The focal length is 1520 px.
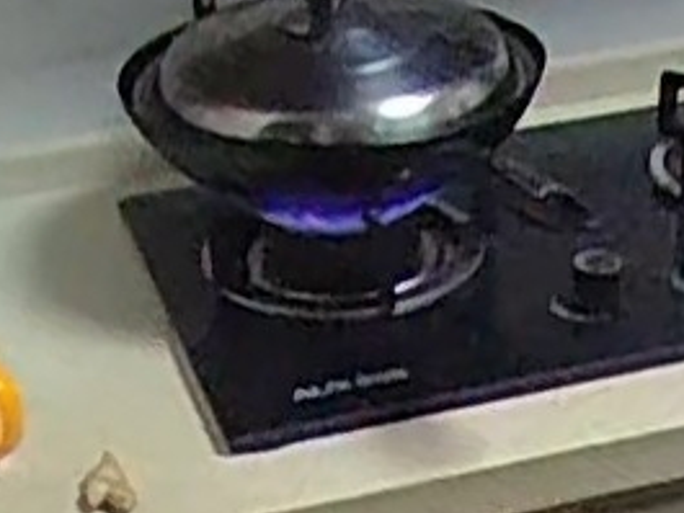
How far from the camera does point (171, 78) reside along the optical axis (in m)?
1.145

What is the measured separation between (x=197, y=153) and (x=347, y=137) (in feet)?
0.428

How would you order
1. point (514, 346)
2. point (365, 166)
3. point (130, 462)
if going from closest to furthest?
point (130, 462) < point (365, 166) < point (514, 346)

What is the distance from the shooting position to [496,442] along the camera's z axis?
104.3cm

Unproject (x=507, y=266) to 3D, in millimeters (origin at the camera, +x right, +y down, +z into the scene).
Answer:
(128, 8, 1194)

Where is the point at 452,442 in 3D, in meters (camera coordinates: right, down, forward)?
(0.076, 0.127, 1.043)

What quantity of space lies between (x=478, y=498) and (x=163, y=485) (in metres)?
0.214

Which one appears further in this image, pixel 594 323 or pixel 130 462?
pixel 594 323

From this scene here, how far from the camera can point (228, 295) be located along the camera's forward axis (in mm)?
1264

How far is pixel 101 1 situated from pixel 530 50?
0.396m

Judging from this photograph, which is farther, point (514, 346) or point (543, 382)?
point (514, 346)

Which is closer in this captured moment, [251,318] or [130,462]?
[130,462]

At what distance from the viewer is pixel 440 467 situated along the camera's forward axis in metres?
1.032

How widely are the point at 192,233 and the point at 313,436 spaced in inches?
10.69

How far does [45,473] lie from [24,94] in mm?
589

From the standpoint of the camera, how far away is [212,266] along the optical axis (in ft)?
4.236

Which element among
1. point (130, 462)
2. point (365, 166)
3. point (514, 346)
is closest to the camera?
point (130, 462)

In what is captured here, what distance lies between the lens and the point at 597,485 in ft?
3.470

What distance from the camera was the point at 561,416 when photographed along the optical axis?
41.86 inches

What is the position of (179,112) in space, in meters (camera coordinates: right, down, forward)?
(-0.126, -0.112, 1.173)

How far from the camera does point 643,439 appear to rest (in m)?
1.050

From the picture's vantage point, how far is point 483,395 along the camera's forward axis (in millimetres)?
1079

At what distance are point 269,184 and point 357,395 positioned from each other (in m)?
0.193
